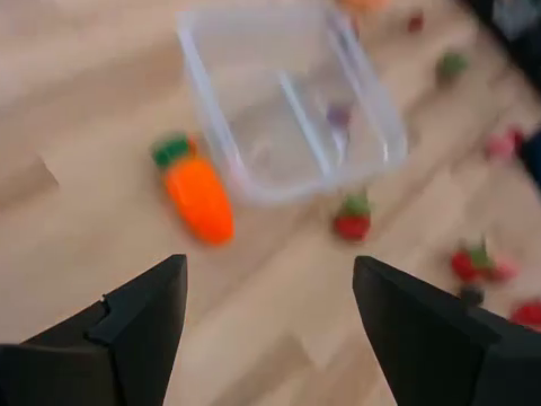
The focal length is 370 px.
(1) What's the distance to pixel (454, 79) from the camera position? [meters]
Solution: Its depth is about 0.664 m.
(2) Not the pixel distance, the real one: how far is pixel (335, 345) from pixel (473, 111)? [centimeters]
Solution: About 50.9 cm apart.
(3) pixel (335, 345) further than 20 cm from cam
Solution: yes
